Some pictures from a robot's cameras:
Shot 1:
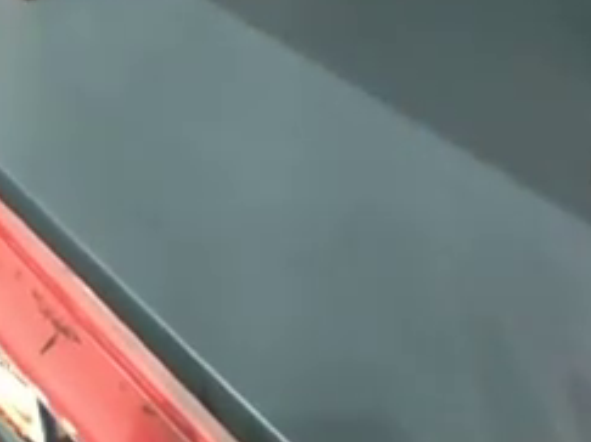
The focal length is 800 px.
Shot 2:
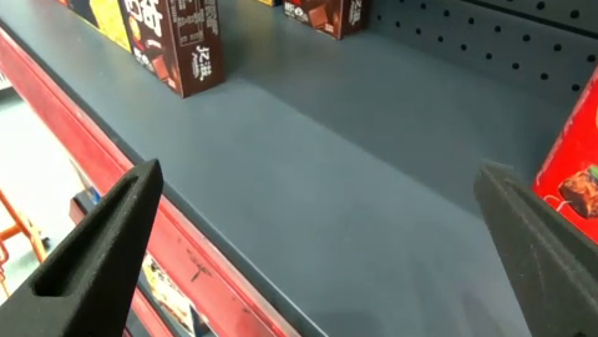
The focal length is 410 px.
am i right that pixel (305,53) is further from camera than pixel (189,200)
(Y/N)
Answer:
Y.
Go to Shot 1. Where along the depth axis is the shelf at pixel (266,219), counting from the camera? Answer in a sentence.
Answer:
The camera is 26.7 cm from the shelf at pixel (266,219).
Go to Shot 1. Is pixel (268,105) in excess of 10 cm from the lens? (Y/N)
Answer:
Y.
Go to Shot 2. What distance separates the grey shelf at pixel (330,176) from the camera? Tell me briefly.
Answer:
Roughly 28.9 cm.
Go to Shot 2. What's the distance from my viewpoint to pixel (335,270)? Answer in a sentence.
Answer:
Pixel (335,270) sits about 23.1 cm away.
